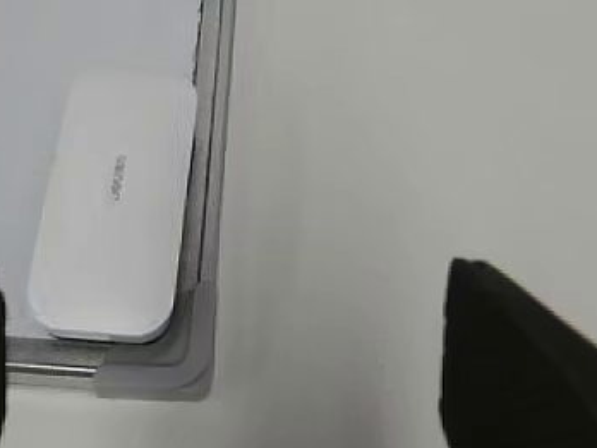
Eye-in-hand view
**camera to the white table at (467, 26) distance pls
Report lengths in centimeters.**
46.5cm

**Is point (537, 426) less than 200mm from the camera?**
Yep

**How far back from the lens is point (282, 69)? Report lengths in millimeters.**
439mm

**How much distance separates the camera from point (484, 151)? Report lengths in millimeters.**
425mm

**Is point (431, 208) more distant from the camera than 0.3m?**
Yep

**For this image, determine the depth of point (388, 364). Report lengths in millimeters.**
369mm

